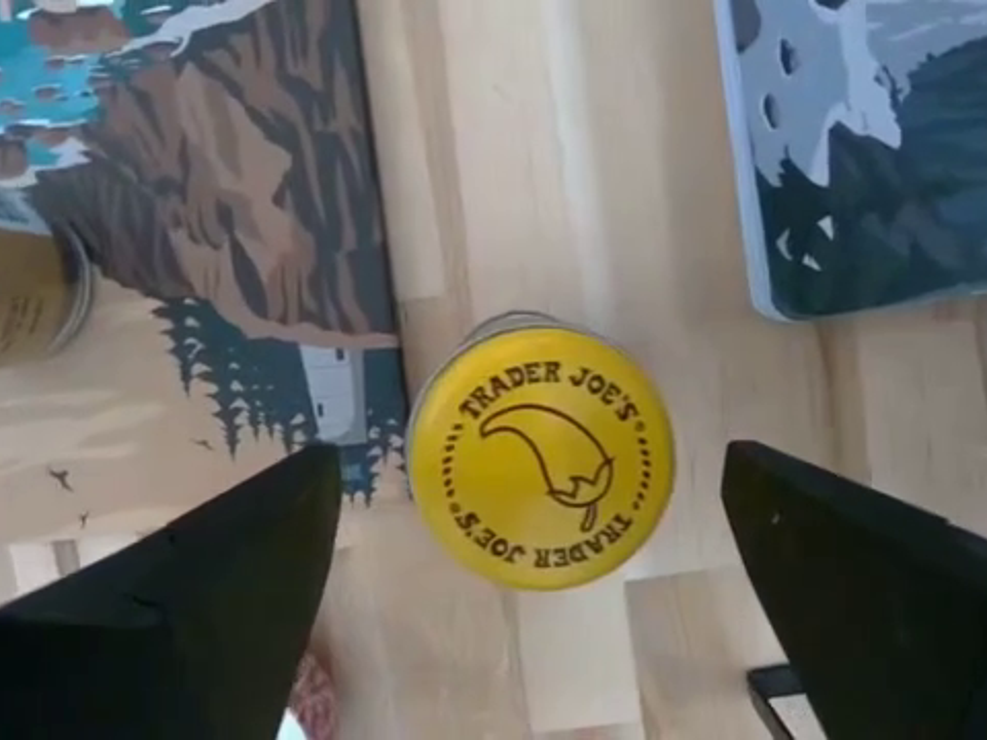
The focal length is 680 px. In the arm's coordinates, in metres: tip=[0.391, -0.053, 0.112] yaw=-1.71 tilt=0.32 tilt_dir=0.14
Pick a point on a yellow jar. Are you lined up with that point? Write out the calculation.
Yellow jar: at (541, 424)
Where the gripper would land: (537, 466)
Offset right in the picture ~ 0.001 m
Offset up in the picture ~ 0.007 m
Picture right, in the arm's axes = (cos(yaw), sin(yaw)) = (cos(-1.71), sin(-1.71)) = (-0.139, -0.990)
Picture up, in the arm's axes = (-sin(yaw), cos(yaw)) = (0.990, -0.139)
Move = offset right * picture right + offset up * picture up = 0.001 * (-0.139, -0.990) + 0.007 * (0.990, -0.139) = (0.007, -0.002) m
New position = tip + move = (0.391, -0.053) + (0.007, -0.002) = (0.398, -0.055) m
Length of the move = sqrt(0.007**2 + (-0.002)**2) = 0.007 m
Lined up (within 0.02 m)? 0.007 < 0.02, so yes
